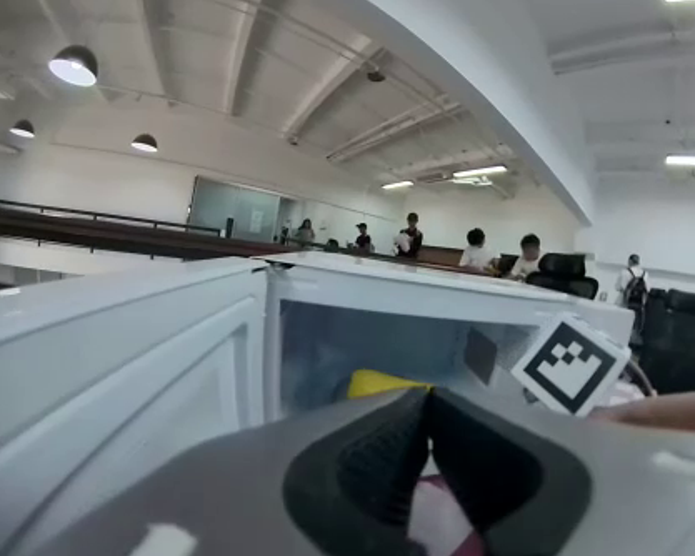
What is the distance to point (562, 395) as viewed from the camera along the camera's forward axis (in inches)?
5.02

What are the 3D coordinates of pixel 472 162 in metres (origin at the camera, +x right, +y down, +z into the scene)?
(2.241, -2.199, 4.015)

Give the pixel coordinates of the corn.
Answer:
[384, 385]

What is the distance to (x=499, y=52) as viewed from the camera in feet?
3.999

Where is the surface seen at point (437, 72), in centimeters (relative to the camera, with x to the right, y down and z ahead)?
(45.1, -120.9, 114.2)

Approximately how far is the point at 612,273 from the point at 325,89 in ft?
18.427

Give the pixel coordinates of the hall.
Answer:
(525, 257)

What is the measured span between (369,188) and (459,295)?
5.743m

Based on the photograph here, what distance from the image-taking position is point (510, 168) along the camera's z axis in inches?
147.99

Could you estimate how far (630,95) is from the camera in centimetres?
132.8

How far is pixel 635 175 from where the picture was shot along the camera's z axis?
7.522 ft

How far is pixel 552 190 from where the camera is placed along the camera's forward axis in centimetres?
227.2

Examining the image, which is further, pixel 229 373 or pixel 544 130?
pixel 544 130

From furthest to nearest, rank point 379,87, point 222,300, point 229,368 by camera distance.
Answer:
point 379,87 > point 229,368 > point 222,300

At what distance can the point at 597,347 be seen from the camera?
12.0 centimetres

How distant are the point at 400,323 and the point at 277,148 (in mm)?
5559

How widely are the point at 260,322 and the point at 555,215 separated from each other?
16.821 ft

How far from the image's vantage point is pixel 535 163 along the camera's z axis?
1.830m

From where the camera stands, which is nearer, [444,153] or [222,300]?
[222,300]
